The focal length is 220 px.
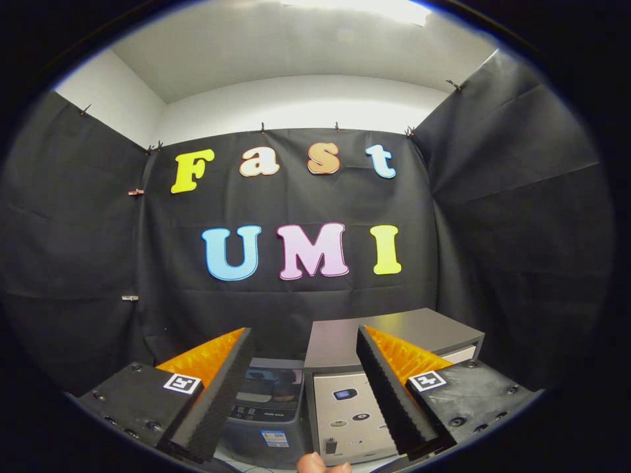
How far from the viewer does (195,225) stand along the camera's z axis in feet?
3.407

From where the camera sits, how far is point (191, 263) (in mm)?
994

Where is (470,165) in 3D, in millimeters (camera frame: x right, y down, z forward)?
(727, -387, 763)

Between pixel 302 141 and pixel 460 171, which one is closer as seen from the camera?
pixel 460 171

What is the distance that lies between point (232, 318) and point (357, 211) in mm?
933

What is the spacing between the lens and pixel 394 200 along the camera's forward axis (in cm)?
117.9

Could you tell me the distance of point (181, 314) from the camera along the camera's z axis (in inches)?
36.41

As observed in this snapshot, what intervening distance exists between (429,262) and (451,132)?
2.730 ft

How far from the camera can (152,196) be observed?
1.011 m

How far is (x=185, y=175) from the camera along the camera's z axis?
1088 millimetres

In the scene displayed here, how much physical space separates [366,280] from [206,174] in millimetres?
1138

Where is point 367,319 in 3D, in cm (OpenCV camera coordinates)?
(15.8, 28.4, 58.9)

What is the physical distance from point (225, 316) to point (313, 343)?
71.1 cm

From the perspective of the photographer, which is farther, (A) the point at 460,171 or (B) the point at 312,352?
(A) the point at 460,171

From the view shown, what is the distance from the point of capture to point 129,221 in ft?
2.940

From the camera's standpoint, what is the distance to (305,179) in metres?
1.176
